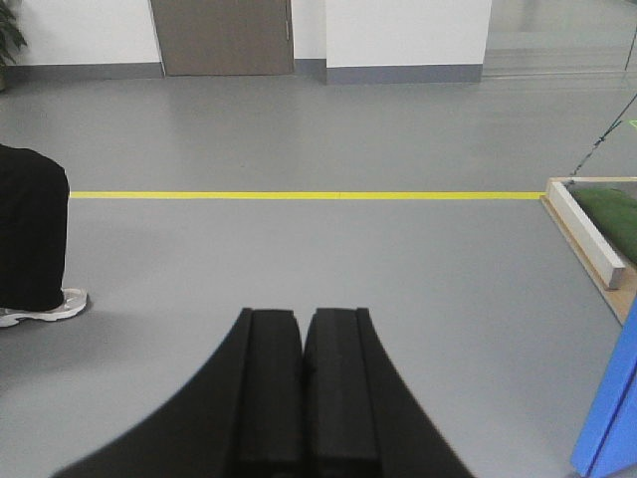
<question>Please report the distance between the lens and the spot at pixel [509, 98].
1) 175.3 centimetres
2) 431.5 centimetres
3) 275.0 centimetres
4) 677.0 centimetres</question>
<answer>3</answer>
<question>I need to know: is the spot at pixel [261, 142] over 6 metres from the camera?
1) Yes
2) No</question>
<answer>2</answer>
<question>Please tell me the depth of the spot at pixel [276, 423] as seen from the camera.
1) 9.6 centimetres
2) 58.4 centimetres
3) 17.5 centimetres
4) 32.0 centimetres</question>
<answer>1</answer>
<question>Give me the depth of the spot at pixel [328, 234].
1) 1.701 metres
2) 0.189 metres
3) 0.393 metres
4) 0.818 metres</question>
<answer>1</answer>
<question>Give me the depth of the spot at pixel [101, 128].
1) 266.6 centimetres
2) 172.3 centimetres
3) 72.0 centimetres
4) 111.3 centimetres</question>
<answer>1</answer>
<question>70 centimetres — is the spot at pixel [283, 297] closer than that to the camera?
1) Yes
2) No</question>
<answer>2</answer>
